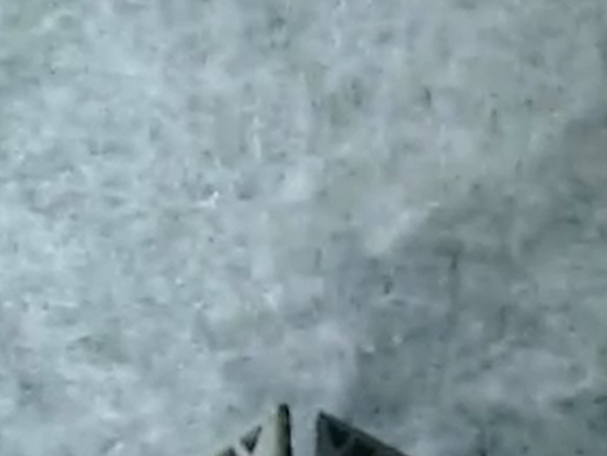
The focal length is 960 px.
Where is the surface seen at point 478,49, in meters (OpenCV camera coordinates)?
(0.026, -0.026, 0.143)

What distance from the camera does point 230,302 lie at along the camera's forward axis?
0.139 m

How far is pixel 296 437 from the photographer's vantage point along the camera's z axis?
0.137 meters

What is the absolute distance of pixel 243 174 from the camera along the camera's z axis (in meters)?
0.141

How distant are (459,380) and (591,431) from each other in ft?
0.069

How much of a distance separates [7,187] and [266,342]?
0.042 meters

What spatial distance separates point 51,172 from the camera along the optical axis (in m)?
0.142

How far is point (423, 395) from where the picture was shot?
0.136m

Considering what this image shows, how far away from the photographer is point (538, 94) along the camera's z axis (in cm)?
14.2

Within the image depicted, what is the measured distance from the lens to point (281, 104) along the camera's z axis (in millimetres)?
142

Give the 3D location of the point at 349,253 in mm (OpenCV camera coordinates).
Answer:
(7, 4, 139)

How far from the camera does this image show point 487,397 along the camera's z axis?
0.136m

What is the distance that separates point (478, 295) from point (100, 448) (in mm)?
58

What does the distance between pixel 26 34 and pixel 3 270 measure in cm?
3.4

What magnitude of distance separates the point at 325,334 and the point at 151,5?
0.175 feet

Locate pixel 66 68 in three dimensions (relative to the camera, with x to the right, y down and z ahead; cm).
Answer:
(-3.3, -2.2, 14.4)

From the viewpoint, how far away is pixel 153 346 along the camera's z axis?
139mm

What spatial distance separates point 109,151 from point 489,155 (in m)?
0.055
